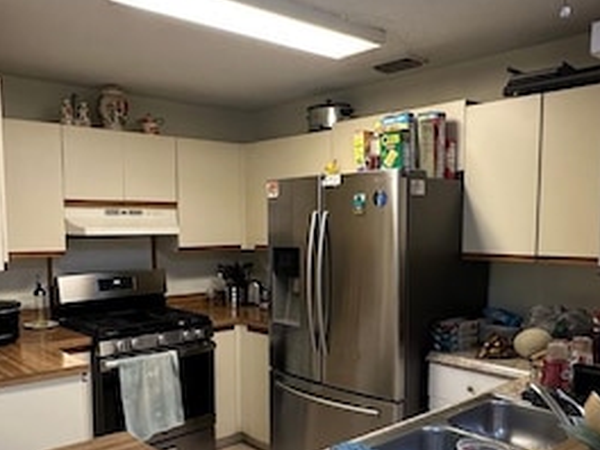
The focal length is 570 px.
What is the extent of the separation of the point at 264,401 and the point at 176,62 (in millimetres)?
2082

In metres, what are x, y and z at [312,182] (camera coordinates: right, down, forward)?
(0.06, -0.21, 3.16)

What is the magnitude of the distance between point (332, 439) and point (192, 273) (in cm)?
178

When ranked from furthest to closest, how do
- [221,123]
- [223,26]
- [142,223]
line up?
1. [221,123]
2. [142,223]
3. [223,26]

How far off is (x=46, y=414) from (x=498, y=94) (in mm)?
2853

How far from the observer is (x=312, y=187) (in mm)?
3158

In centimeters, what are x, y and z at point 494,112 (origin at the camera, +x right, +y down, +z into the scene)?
(95, -53, 294)

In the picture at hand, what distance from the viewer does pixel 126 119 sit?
3754 mm

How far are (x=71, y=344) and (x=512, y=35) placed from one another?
8.80 feet

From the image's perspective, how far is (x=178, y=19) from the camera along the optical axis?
8.20 ft

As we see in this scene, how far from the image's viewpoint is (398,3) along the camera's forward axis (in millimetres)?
2481

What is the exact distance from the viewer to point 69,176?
10.8 ft

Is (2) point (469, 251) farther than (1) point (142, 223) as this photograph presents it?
No

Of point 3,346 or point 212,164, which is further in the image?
point 212,164

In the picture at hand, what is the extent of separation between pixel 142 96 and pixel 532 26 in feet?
8.06

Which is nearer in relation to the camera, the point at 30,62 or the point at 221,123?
the point at 30,62

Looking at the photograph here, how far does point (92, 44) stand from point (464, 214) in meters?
2.07

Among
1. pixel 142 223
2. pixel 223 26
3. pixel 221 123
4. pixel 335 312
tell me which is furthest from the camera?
pixel 221 123

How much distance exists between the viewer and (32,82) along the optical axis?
11.6 ft

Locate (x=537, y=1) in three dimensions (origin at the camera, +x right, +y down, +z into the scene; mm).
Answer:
(970, -901, 2521)

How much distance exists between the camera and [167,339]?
3.16 meters

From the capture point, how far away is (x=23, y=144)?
10.3ft

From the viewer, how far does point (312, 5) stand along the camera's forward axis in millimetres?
2452
